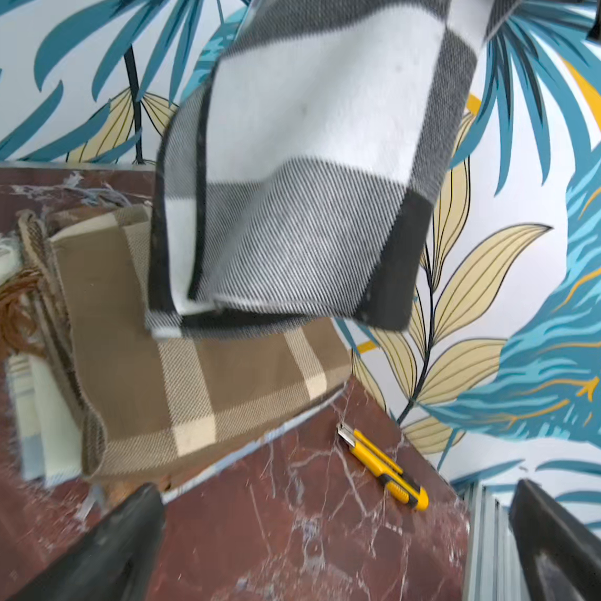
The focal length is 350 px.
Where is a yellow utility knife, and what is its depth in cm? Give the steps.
Pixel: (407, 491)
Edge pixels: (337, 426), (425, 508)
Apparent span = √((425 - 337)² + (508 - 426)²) = 120 px
Real span ≈ 15.6 cm
Distance from the camera = focal length × real span / apparent span = 350 × 15.6 / 120 = 45.5 cm
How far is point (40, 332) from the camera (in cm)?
29.8
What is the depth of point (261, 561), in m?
0.320
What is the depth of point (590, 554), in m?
0.068
